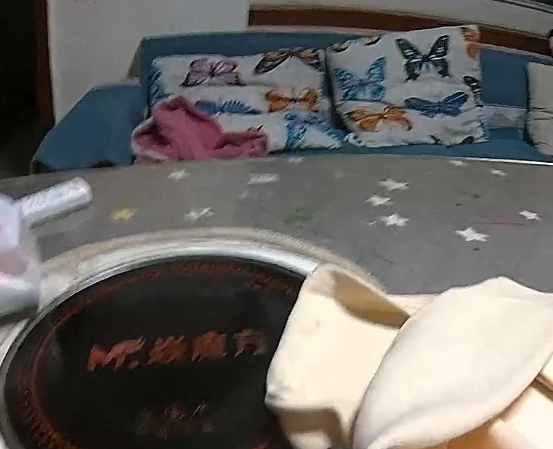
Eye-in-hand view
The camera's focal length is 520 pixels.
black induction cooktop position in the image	(135, 375)
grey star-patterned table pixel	(495, 222)
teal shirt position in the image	not visible
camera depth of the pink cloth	1453 mm
